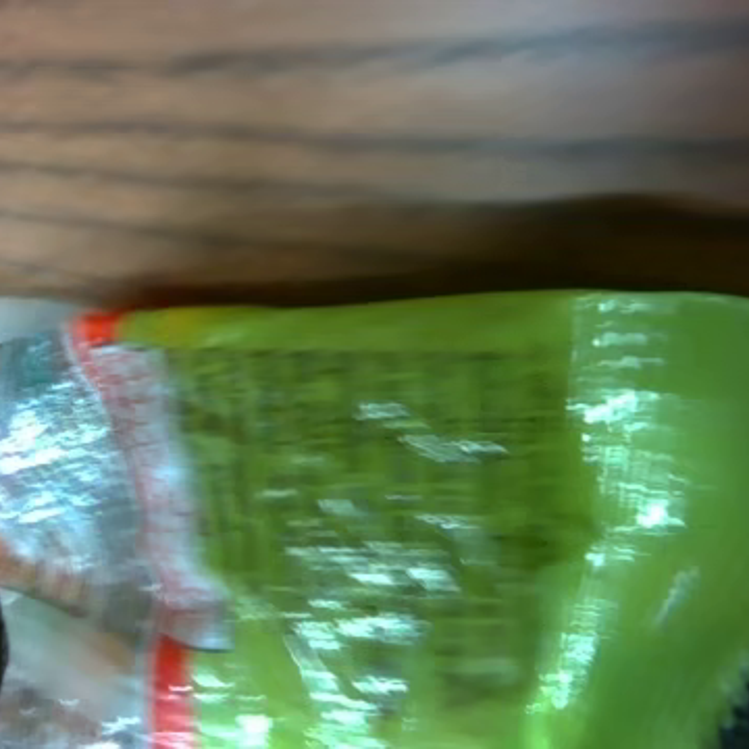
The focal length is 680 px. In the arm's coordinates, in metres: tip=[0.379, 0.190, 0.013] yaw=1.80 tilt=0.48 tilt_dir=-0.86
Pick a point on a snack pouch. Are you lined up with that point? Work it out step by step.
Snack pouch: at (521, 481)
Where the gripper would land: (293, 619)
Error right in the picture ~ 0.024 m
Error up in the picture ~ 0.030 m
Picture right, in the arm's axes = (cos(yaw), sin(yaw)) = (cos(1.80), sin(1.80)) = (-0.227, 0.974)
Picture up, in the arm's axes = (-sin(yaw), cos(yaw)) = (-0.974, -0.227)
Move = error right * picture right + error up * picture up = 0.024 * (-0.227, 0.974) + 0.030 * (-0.974, -0.227) = (-0.035, 0.017) m
Target = tip + move = (0.379, 0.190) + (-0.035, 0.017) = (0.344, 0.207) m
Distance to move = sqrt((-0.035)**2 + 0.017**2) = 0.039 m
Lined up (within 0.02 m)? 0.039 >= 0.02, so no
